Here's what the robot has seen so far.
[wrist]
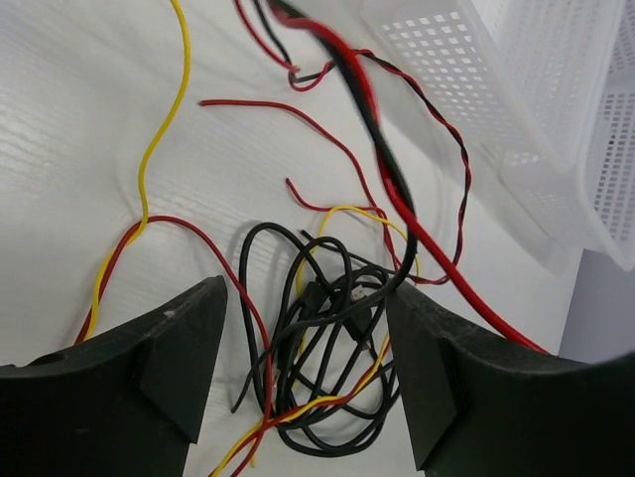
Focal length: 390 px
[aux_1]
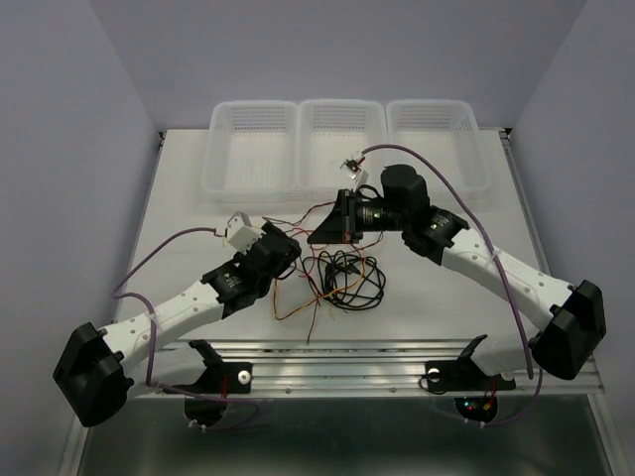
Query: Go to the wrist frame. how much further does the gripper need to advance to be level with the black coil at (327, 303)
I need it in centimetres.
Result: 7.6
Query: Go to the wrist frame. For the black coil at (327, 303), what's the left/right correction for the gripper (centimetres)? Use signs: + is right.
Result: 1.2
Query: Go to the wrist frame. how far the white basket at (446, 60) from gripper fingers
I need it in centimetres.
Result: 23.1
